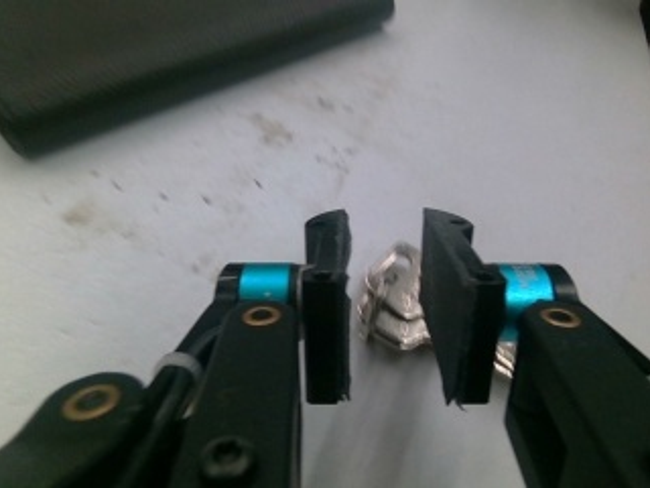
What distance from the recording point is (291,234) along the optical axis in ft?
0.484

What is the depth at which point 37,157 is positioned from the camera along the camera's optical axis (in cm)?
15.1

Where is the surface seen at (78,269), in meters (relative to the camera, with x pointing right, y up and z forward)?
(-0.070, -0.007, 0.128)

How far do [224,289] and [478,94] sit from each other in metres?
0.189

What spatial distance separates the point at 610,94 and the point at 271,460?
0.944 ft

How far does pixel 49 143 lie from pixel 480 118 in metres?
0.180

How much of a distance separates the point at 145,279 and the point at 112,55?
90mm

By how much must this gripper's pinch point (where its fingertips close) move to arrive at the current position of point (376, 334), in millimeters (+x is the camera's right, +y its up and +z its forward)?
(0, -20, 17)

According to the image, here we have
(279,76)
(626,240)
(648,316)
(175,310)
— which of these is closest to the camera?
(175,310)

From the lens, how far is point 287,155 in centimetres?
17.1

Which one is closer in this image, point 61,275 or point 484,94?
point 61,275

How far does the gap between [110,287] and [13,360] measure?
2.8cm

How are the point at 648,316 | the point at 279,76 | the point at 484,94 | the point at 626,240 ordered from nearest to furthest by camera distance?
the point at 648,316 → the point at 626,240 → the point at 279,76 → the point at 484,94

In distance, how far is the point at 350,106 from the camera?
0.646 ft

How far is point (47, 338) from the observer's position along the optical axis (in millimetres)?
114

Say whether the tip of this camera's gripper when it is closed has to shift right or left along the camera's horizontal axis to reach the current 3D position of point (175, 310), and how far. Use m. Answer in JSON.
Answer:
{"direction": "left", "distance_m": 0.057}

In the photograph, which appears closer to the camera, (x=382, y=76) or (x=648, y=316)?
(x=648, y=316)

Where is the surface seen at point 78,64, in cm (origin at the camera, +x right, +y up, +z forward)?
(-8.7, 6.3, 15.7)

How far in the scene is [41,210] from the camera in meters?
0.138

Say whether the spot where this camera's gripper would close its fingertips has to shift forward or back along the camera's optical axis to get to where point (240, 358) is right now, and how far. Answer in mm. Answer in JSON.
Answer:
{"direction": "back", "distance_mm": 49}

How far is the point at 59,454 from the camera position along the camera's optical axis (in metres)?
0.051

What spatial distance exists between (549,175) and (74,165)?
0.188 metres

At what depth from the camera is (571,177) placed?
0.192m

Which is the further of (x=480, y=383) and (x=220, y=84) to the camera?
(x=220, y=84)

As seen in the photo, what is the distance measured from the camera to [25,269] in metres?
0.125

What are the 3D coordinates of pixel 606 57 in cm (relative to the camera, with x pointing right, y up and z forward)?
(18.6, 12.3, 28.0)

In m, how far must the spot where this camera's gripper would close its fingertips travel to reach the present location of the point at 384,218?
0.049
